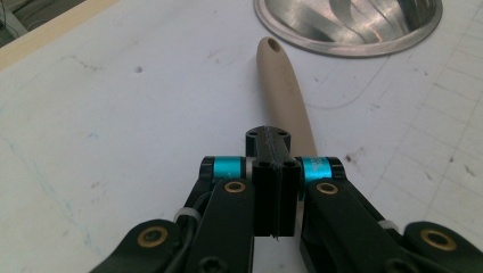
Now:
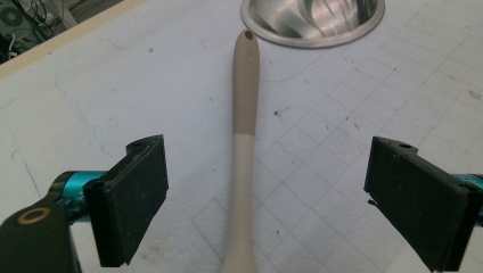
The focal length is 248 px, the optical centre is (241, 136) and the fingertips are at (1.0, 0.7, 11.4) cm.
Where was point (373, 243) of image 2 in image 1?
out of view
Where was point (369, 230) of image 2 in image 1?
out of view
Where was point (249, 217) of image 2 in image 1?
out of view
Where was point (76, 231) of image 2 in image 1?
out of view
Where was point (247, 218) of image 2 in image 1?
out of view
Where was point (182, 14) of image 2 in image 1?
[175, 16]
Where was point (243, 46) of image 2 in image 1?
[269, 60]
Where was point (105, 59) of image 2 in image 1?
[72, 87]
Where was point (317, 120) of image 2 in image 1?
[410, 165]
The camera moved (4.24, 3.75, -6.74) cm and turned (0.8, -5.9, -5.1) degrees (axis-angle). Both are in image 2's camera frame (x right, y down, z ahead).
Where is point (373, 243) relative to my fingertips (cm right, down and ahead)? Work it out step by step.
Match in image 1: out of view, so can't triangulate
Estimated depth ~ 13.7 cm
Right of the camera = (x - centre x) * depth / focal length = (373 - 241) * 13.7 / 248 = 7.3 cm
Down from the camera = (y - centre y) * depth / focal length = (243 - 136) * 13.7 / 248 = 5.9 cm
From the fingertips = (right, down, depth) - fingertips = (7.3, 5.9, 13.7) - (1.0, 0.7, 11.4) = (6.3, 5.2, 2.3) cm
Would the fingertips close on that exact spot? no
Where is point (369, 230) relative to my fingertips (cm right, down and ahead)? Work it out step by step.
Match in image 1: out of view, so can't triangulate
Estimated depth ~ 14.1 cm
Right of the camera = (x - centre x) * depth / focal length = (369 - 241) * 14.1 / 248 = 7.3 cm
Down from the camera = (y - centre y) * depth / focal length = (230 - 136) * 14.1 / 248 = 5.3 cm
From the fingertips = (right, down, depth) - fingertips = (7.3, 5.3, 14.1) - (1.0, 0.7, 11.4) = (6.3, 4.6, 2.7) cm
Would the fingertips close on that exact spot? no
